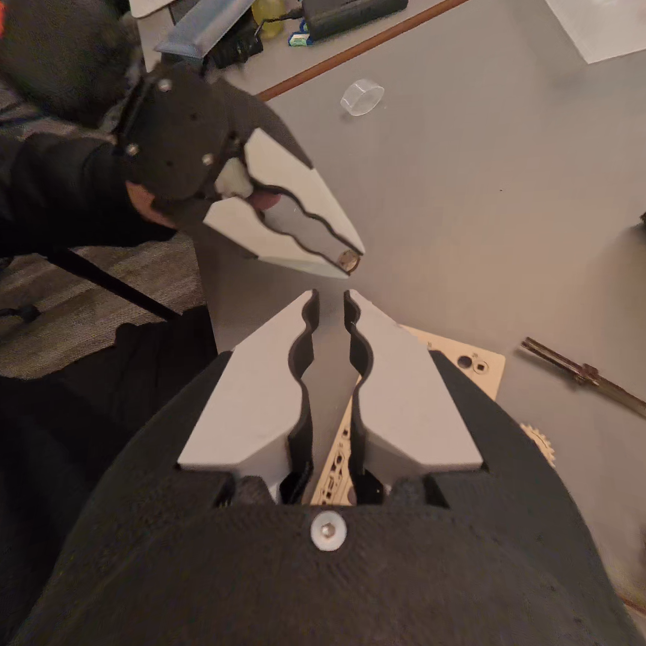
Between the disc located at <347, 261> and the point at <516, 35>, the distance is 35 cm.
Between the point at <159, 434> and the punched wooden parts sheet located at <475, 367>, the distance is 20 cm.
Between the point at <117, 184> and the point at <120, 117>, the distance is 9 cm.
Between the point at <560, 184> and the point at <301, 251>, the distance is 23 cm.
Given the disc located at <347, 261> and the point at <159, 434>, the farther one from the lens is the disc located at <347, 261>.
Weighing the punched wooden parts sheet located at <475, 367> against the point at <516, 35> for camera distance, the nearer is the punched wooden parts sheet located at <475, 367>.
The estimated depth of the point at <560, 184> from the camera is 25 cm.
